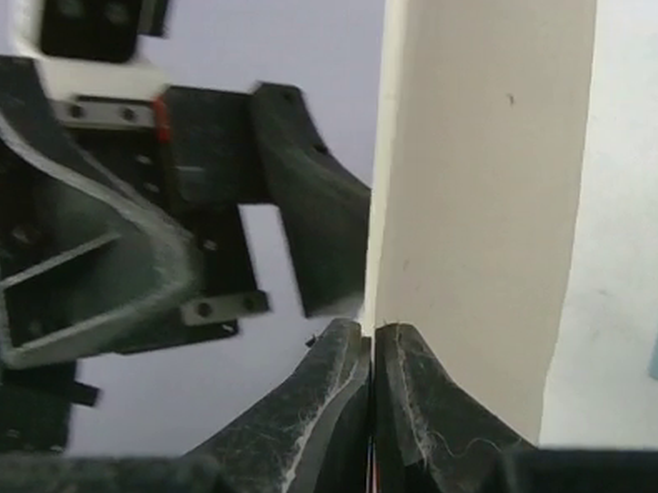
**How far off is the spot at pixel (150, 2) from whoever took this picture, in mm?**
around 295 mm

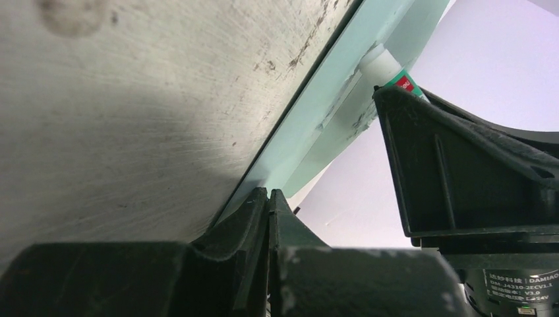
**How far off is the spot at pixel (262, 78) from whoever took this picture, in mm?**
around 71 mm

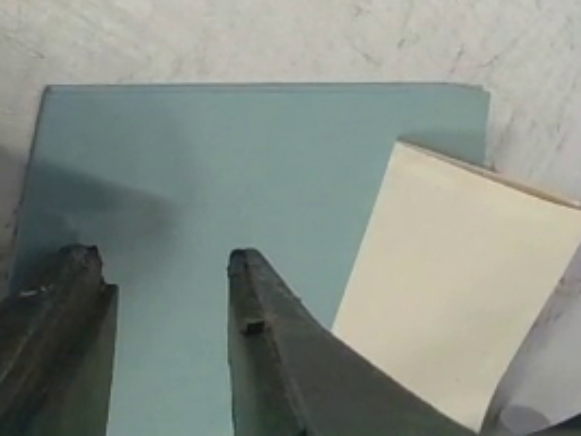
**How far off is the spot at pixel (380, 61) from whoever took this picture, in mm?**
around 191 mm

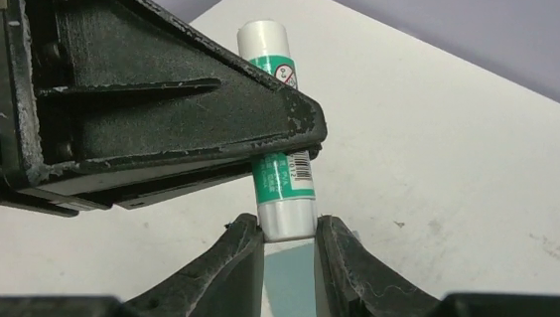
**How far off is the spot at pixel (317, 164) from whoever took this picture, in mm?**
around 521 mm

